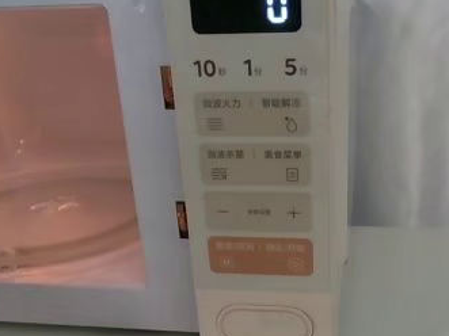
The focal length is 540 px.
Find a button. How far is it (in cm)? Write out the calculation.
Position in the image: (265, 328)
Opposite edges: (216, 323), (312, 328)
Span in pixels = √((312 - 216)² + (328 - 323)²) = 96 px
Actual span ≈ 5.7 cm
Distance = focal length · actual span / span in pixels = 540 · 5.7 / 96 = 32.1 cm
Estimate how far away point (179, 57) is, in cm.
26.1
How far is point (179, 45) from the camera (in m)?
0.26
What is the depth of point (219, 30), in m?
0.25
